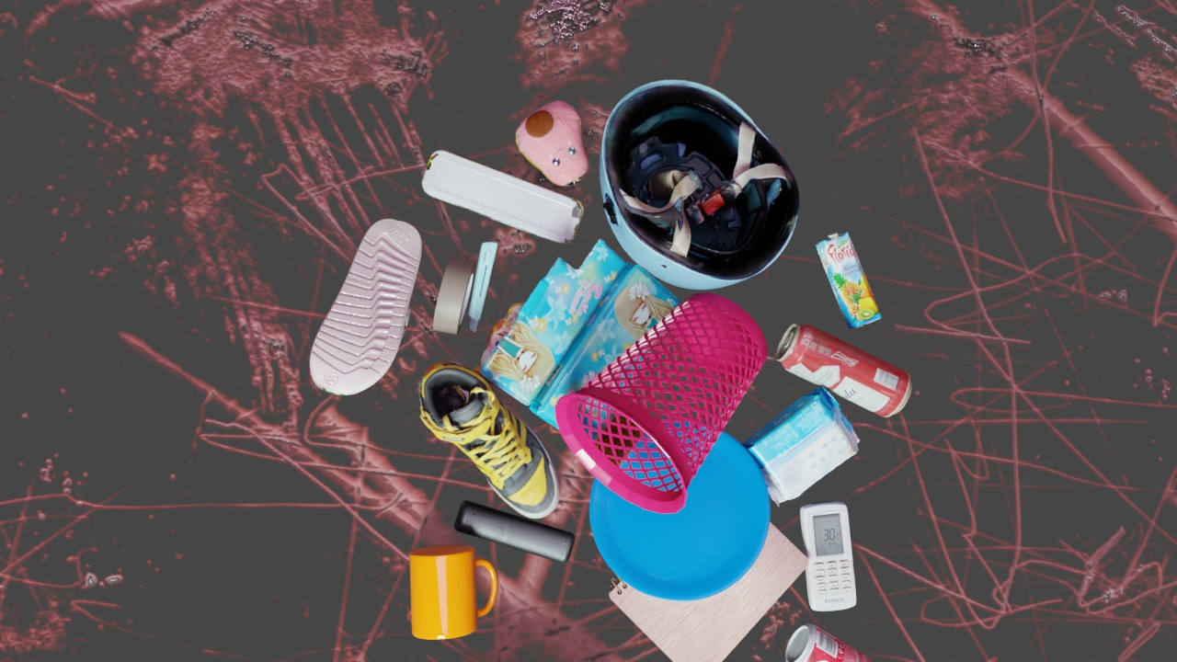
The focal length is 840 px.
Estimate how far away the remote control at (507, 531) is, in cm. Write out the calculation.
Edges: (457, 513), (573, 549)
Actual size across the line of sight ≈ 15.3 cm
Size in the image = √((573 - 457)² + (549 - 513)²) = 121 px
Depth = focal length × actual size / size in the image = 840 × 15.3 / 121 = 106.2 cm
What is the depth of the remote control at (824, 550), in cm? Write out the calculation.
Edges: (823, 503), (833, 611)
Actual size across the line of sight ≈ 14.1 cm
Size in the image = √((833 - 823)² + (611 - 503)²) = 108 px
Depth = focal length × actual size / size in the image = 840 × 14.1 / 108 = 109.7 cm
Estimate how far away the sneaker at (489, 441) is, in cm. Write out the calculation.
Edges: (424, 375), (558, 501)
Actual size across the line of sight ≈ 22.3 cm
Size in the image = √((558 - 424)² + (501 - 375)²) = 184 px
Depth = focal length × actual size / size in the image = 840 × 22.3 / 184 = 101.8 cm
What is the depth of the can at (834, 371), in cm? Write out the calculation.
Edges: (780, 339), (908, 401)
Actual size across the line of sight ≈ 18.5 cm
Size in the image = √((908 - 780)² + (401 - 339)²) = 142 px
Depth = focal length × actual size / size in the image = 840 × 18.5 / 142 = 109.4 cm
